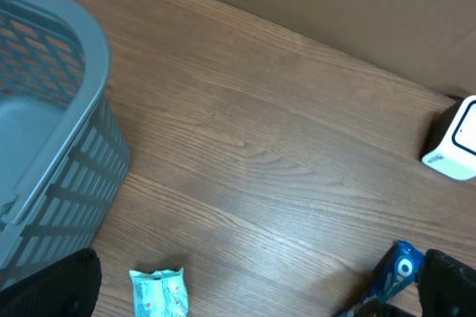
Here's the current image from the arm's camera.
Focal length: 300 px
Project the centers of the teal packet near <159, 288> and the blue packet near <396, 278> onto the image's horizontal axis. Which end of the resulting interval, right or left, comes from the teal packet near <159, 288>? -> Left.
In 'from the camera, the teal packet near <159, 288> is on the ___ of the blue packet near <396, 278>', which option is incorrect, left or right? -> Right.
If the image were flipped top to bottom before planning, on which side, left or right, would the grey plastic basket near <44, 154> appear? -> Left.
